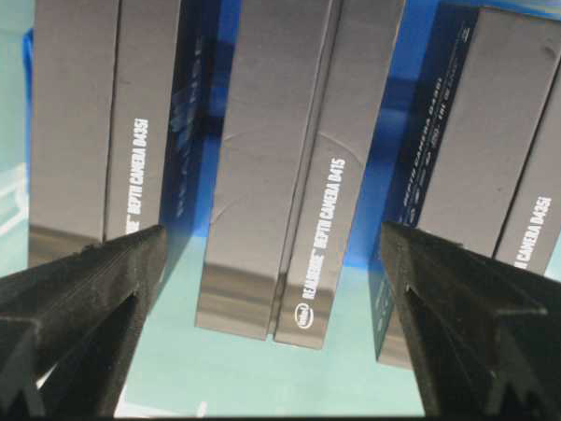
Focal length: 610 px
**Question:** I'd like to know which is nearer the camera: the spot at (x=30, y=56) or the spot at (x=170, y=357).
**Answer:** Going with the spot at (x=30, y=56).

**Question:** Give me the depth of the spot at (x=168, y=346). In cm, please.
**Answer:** Maybe 35.3 cm.

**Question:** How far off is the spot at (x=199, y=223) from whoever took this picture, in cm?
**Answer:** Depth: 33.1 cm.

